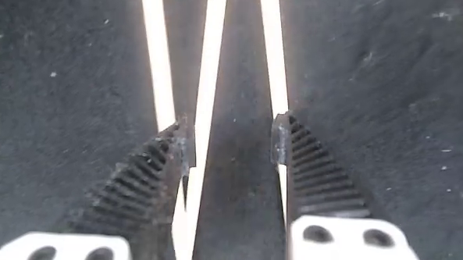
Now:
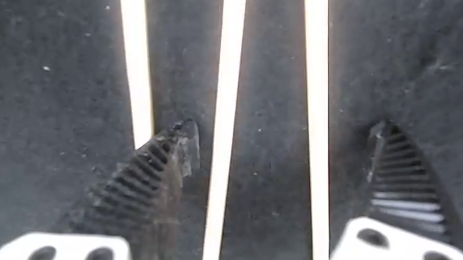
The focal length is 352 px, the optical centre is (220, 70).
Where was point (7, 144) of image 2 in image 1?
[15, 146]
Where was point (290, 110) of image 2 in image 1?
[260, 101]
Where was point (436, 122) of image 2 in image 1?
[377, 105]
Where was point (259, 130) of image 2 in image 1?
[234, 120]
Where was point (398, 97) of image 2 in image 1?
[345, 85]
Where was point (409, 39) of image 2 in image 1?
[348, 37]
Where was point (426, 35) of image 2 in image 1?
[361, 34]
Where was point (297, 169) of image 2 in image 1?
[269, 152]
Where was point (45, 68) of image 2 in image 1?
[52, 74]
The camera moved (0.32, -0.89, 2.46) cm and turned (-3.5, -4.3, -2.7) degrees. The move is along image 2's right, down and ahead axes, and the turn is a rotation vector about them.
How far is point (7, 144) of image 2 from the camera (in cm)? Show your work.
Match in image 1: (15, 146)
Lens distortion: small
Without the rotation = (15, 146) rotated by (3.5, 4.3, 2.7) degrees = (48, 113)
Disparity in x = 48 - 7 = 41 px
Pixels from centre = 48 - 220 = -172 px
Depth = (focal length × move right - pixels from centre × move ahead) / disparity = (352 × 0.32 - (-172) × 2.46) / 41 = (112.64 - (-423.12)) / 41 = 535.76 / 41 = 13.1 cm
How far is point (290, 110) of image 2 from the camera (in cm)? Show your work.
Match in image 1: (260, 101)
Lens distortion: small
Without the rotation = (260, 101) rotated by (3.5, 4.3, 2.7) degrees = (286, 82)
Disparity in y = 82 - 110 = -28 px
Pixels from centre = 82 - 70 = 12 px
Depth = (focal length × move down - pixels from centre × move ahead) / disparity = (352 × (-0.89) - 12 × 2.46) / (-28) = (-313.28 - 29.52) / (-28) = -342.8 / (-28) = 12.2 cm
